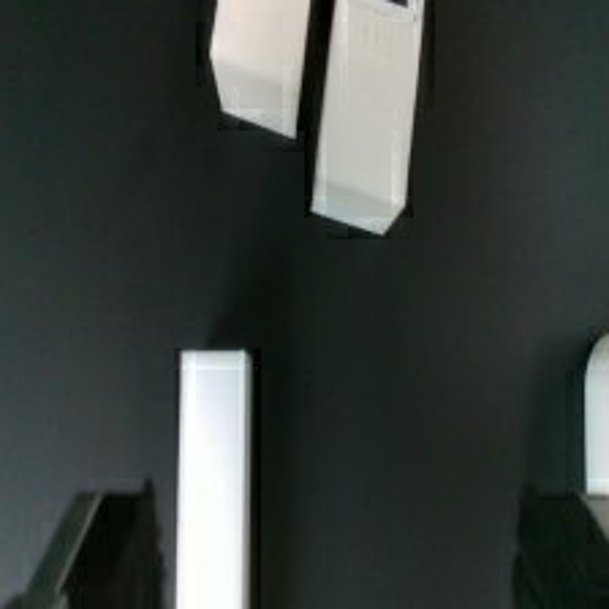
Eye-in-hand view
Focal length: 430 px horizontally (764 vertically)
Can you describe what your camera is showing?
Several white, bar-like objects lie on a plain dark surface, with dark gripper fingers at the bottom corners of the view.

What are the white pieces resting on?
They are resting on a dark surface.

Estimate the camera's range to the point at (232, 153). In cm, please.
Approx. 17 centimeters

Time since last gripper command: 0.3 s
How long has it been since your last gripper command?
0.3 seconds

Please tell me whether the long white bar at pixel (213, 477) or the point at (137, 430) is farther from the camera.
The point at (137, 430)

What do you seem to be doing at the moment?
I seem to be getting ready to pick up one of the white pieces.

